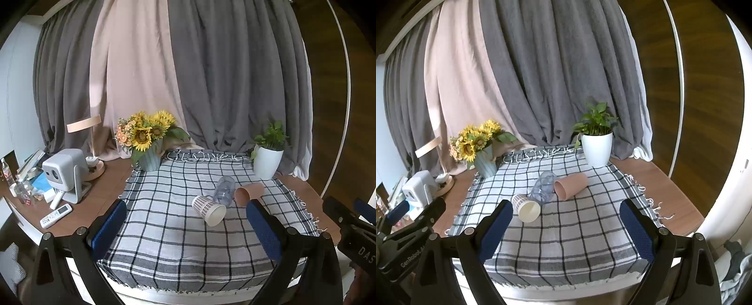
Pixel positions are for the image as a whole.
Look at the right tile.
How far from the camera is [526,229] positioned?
395 millimetres

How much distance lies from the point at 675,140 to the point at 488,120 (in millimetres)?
857

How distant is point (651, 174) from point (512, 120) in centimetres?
76.3

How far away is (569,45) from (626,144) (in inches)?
21.94

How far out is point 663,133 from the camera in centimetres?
50.6

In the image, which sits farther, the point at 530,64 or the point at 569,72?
the point at 569,72

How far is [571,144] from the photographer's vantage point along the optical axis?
31.14 inches

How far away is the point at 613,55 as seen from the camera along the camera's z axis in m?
0.45

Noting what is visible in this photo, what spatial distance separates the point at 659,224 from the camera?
331mm

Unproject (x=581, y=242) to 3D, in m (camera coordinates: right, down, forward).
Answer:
(0.042, 0.213, 0.338)

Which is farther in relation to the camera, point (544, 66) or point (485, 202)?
point (544, 66)

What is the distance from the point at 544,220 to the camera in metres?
0.42

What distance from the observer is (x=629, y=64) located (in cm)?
46.4

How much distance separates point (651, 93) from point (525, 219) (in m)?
0.70

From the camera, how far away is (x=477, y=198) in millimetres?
531

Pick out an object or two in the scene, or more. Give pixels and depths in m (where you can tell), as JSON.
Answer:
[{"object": "checked cloth", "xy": [564, 234], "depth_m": 0.368}, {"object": "white plant pot", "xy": [596, 148], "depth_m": 0.595}, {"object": "clear plastic cup", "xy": [544, 187]}, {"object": "pink cup", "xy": [569, 185], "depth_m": 0.469}, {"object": "checked paper cup", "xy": [526, 207], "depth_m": 0.401}, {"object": "sunflower vase", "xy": [485, 164], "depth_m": 0.636}]

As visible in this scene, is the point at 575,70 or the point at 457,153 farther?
the point at 575,70

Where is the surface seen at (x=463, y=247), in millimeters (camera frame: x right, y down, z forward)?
(-54, 45, 52)
